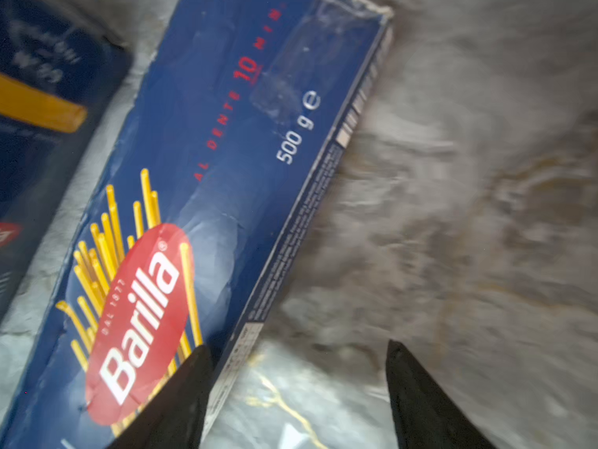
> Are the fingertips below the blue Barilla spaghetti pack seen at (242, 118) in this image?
yes
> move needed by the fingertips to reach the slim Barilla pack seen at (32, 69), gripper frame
left: 106 millimeters, up: 88 millimeters and forward: 53 millimeters
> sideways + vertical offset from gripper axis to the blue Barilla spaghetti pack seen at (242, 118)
left: 22 millimeters and up: 73 millimeters
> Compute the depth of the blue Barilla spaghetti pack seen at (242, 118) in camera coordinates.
about 95 millimeters
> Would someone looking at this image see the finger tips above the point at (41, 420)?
yes
